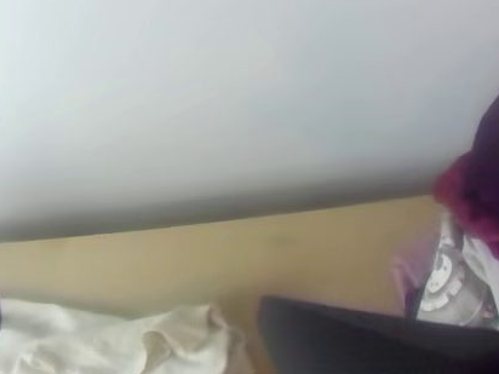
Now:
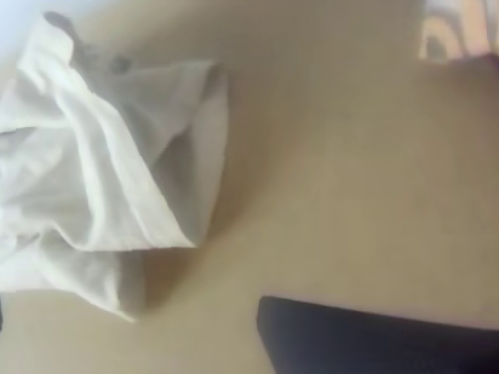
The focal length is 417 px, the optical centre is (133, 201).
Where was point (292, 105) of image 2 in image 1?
out of view
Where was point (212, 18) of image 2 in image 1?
[230, 296]
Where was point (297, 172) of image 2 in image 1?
out of view
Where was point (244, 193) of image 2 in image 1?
out of view
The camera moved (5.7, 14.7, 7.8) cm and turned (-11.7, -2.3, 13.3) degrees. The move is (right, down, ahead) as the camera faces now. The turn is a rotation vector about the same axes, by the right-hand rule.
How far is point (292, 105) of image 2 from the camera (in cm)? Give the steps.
In image 1: out of view, so can't triangulate
Depth ≈ 25.6 cm
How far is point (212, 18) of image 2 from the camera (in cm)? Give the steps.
In image 1: (230, 296)
Lens distortion: too large to triangulate
Depth ≈ 33.8 cm
